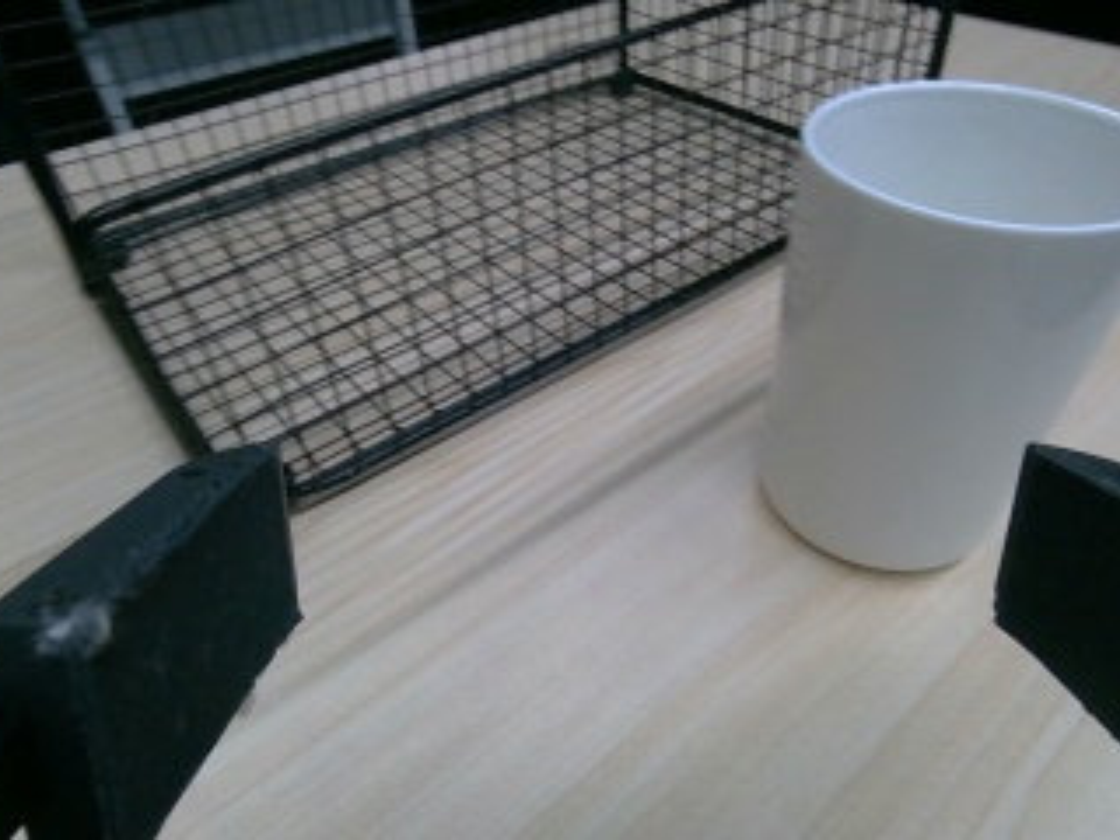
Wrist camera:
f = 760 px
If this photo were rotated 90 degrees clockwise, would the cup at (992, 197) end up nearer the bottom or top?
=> bottom
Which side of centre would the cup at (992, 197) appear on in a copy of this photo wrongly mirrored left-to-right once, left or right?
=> left
